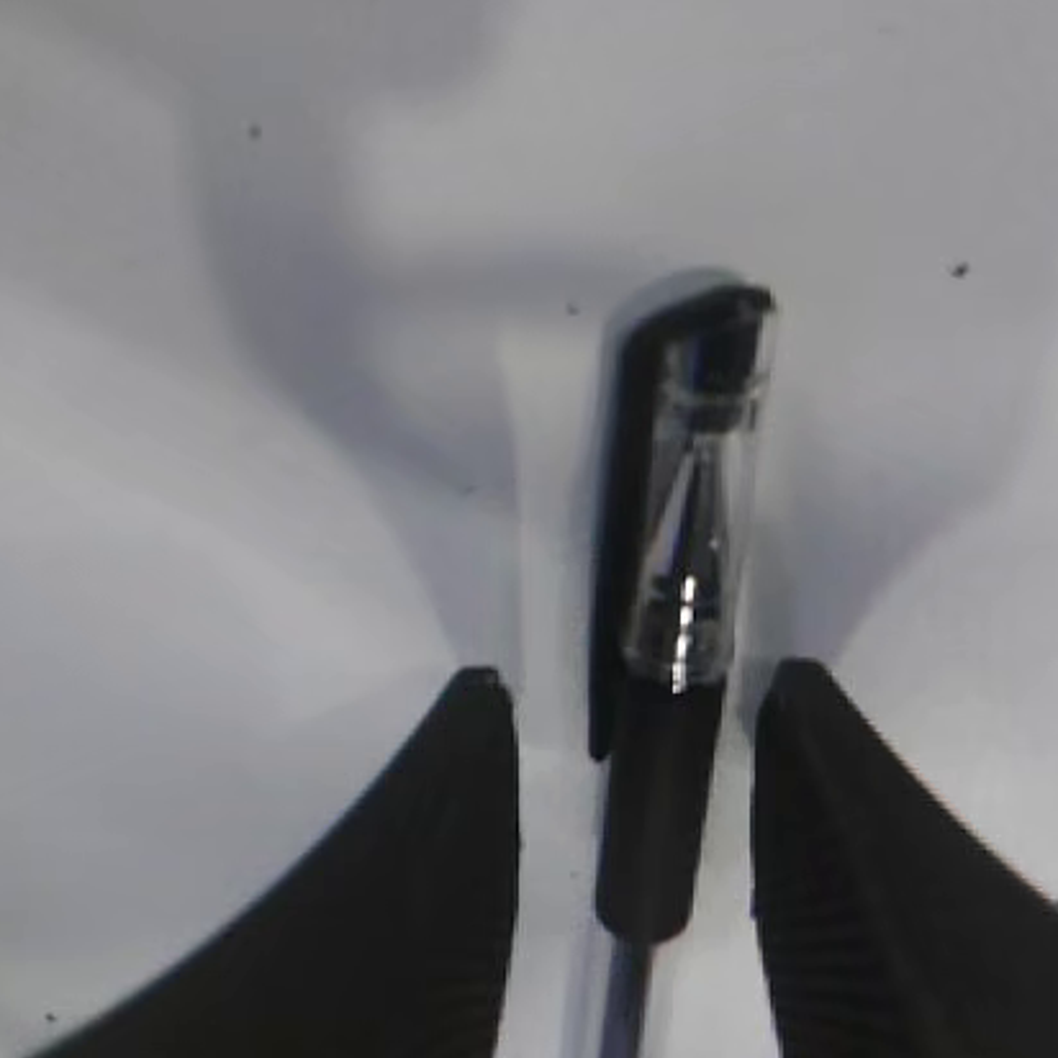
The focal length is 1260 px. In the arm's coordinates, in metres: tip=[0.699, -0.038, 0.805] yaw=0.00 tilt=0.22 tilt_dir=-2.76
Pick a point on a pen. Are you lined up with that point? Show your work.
Pen: pixel (692, 512)
Going straight down, the gripper lands at: (624, 701)
Offset right in the picture ≈ 0.006 m
Offset up in the picture ≈ 0.021 m
Picture right, in the arm's axes = (cos(yaw), sin(yaw)) = (cos(0.00), sin(0.00)) = (1.000, 0.000)
Picture up, in the arm's axes = (-sin(yaw), cos(yaw)) = (0.000, 1.000)
Move = offset right × picture right + offset up × picture up = 0.006 × (1.000, 0.000) + 0.021 × (0.000, 1.000) = (0.006, 0.021) m
Target = tip + move = (0.699, -0.038) + (0.006, 0.021) = (0.705, -0.017) m
Distance to move = √(0.006² + 0.021²) = 0.022 m
Lined up (within 0.02 m)? 0.022 ≥ 0.02, so no
